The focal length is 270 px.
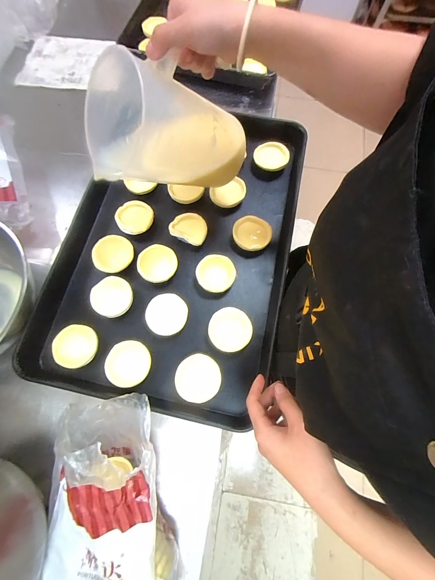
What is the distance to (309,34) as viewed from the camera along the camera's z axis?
0.278 m

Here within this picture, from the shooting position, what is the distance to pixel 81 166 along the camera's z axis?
0.585 meters

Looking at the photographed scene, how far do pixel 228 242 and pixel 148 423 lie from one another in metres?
0.341

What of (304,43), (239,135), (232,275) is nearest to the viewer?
(304,43)

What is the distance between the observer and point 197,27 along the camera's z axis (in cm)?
26.8

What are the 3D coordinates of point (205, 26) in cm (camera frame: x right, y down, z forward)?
(-1.2, -26.6, 26.8)

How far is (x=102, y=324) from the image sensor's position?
47.9 centimetres

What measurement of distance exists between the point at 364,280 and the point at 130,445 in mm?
405

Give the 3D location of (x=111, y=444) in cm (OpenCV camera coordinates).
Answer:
(-16.3, 23.8, 40.8)

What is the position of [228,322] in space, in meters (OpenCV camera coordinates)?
(0.019, 0.054, 0.451)

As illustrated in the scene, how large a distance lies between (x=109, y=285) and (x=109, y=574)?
376 mm

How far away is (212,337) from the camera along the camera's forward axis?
44.3 cm

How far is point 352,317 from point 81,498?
34.4 centimetres

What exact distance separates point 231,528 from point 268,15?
4.907 ft

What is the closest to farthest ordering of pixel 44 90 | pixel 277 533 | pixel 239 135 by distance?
1. pixel 239 135
2. pixel 44 90
3. pixel 277 533

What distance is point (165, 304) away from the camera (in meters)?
0.462

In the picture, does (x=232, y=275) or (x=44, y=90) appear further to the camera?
(x=44, y=90)

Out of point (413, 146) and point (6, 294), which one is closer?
point (413, 146)

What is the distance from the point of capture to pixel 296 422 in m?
0.270

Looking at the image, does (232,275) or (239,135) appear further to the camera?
(232,275)

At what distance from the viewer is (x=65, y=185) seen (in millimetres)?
581

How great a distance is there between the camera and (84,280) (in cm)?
50.1

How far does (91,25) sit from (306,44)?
90.4 cm
